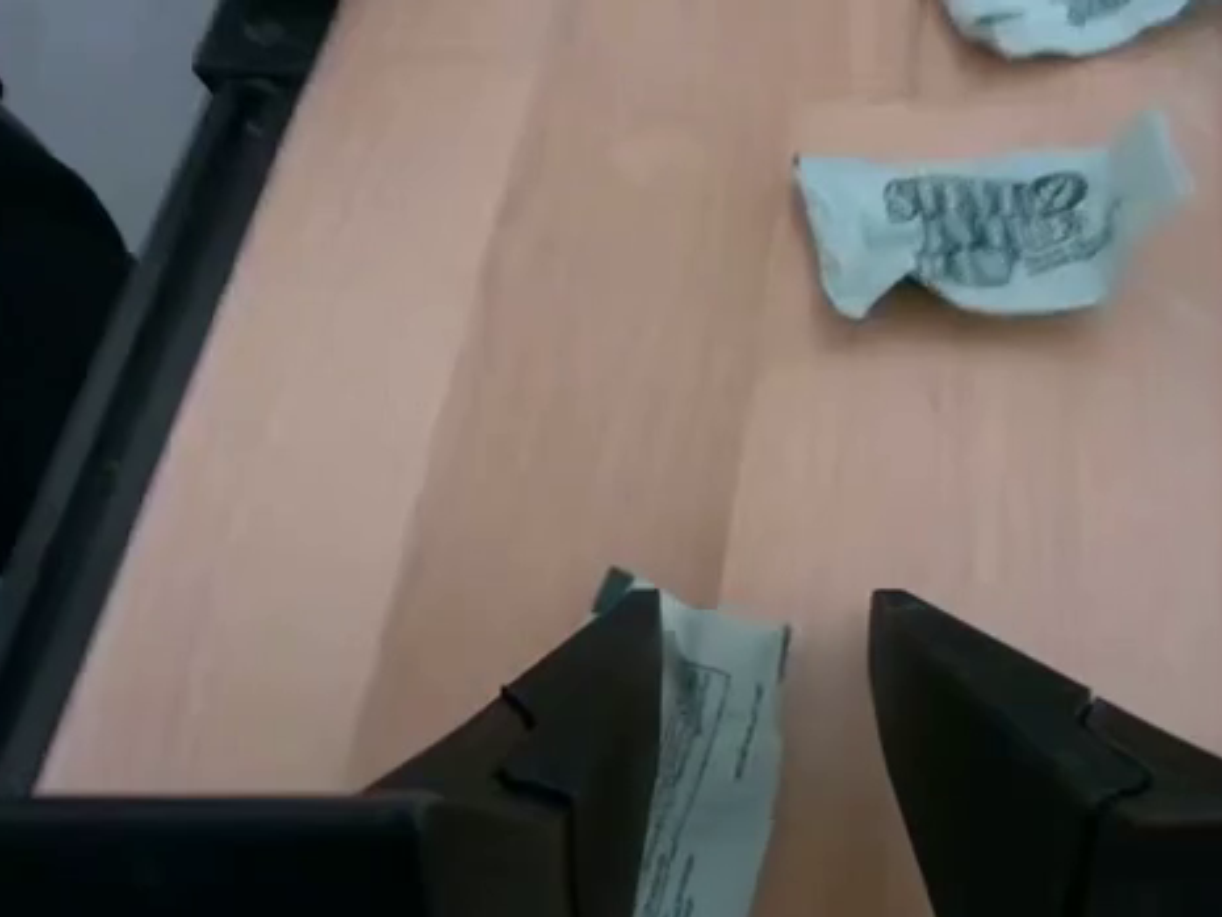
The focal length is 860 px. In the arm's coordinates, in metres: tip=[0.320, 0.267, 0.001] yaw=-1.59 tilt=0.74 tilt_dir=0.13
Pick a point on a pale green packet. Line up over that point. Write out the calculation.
Pale green packet: pixel (702, 750)
Going straight down, the gripper lands at: (761, 629)
Error right in the picture ≈ -0.008 m
Error up in the picture ≈ -0.015 m
Picture right, in the arm's axes = (cos(yaw), sin(yaw)) = (cos(-1.59), sin(-1.59)) = (-0.019, -1.000)
Picture up, in the arm's axes = (-sin(yaw), cos(yaw)) = (1.000, -0.019)
Move = error right × picture right + error up × picture up = -0.008 × (-0.019, -1.000) + (-0.015) × (1.000, -0.019) = (-0.015, 0.008) m
New position = tip + move = (0.320, 0.267) + (-0.015, 0.008) = (0.305, 0.275) m
Length of the move = √((-0.015)² + 0.008²) = 0.017 m
Lined up to begin with (within 0.02 m)? 0.017 < 0.02, so yes
